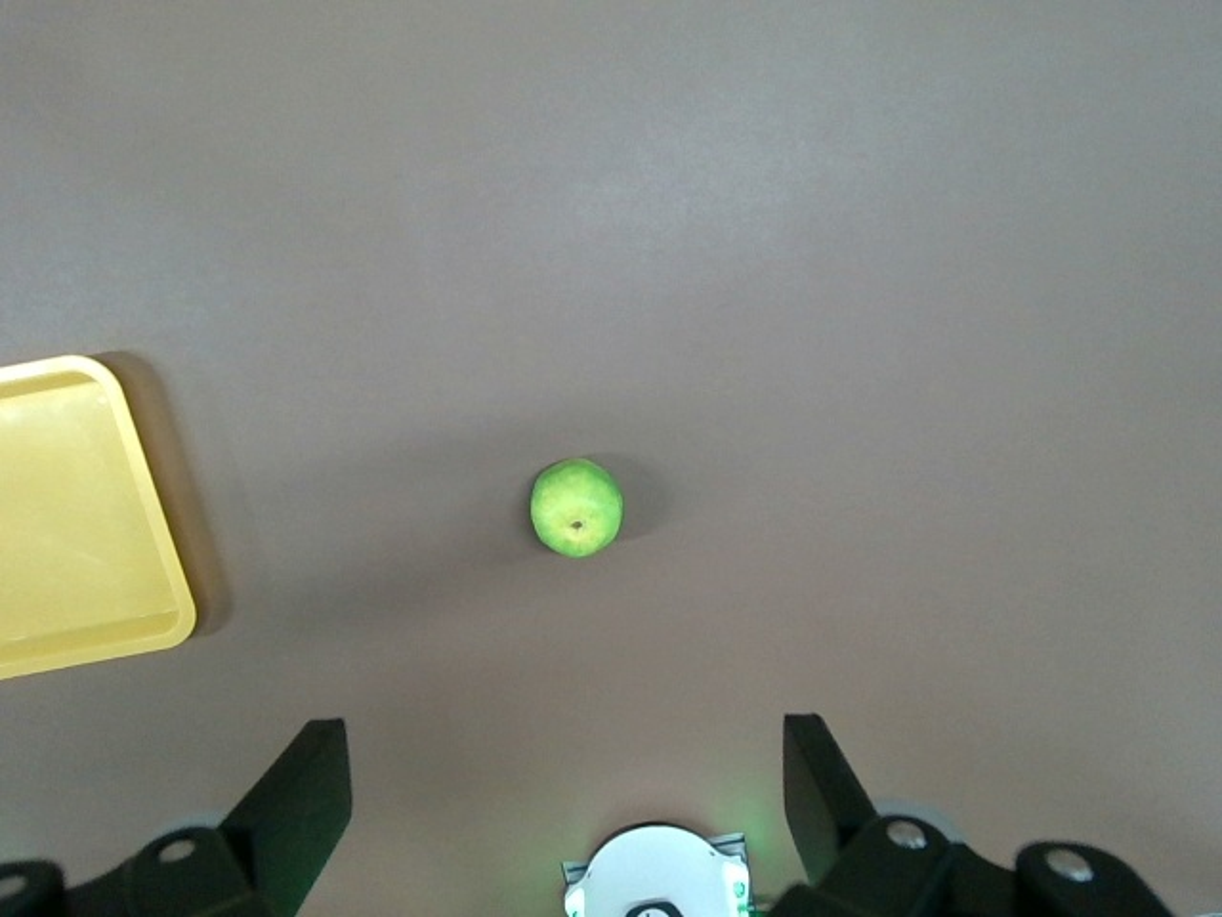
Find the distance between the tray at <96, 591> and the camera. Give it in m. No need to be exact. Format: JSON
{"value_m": 0.67}
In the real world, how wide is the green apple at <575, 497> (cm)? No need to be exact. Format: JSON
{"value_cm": 7}
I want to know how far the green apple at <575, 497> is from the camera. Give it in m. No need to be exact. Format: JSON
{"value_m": 0.59}
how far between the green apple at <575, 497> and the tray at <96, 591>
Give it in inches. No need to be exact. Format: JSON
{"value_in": 18}
